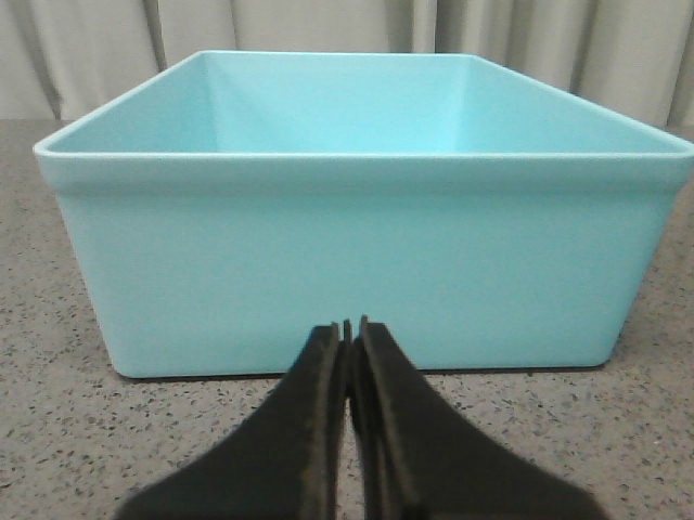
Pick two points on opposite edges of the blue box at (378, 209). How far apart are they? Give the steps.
Real size ≈ 22.1 cm
Endpoints: (63, 217), (673, 202)
Size in the image = √((673 - 63)² + (217 - 202)²) = 610 px
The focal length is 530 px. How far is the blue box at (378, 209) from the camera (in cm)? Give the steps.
Distance from the camera = focal length × real size / size in the image = 530 × 22.1 / 610 = 19.2 cm
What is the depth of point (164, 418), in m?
0.209
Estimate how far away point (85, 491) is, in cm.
17.9
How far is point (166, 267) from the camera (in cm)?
19.9
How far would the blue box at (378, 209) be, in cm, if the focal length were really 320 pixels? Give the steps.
Distance from the camera = focal length × real size / size in the image = 320 × 22.1 / 610 = 11.6 cm
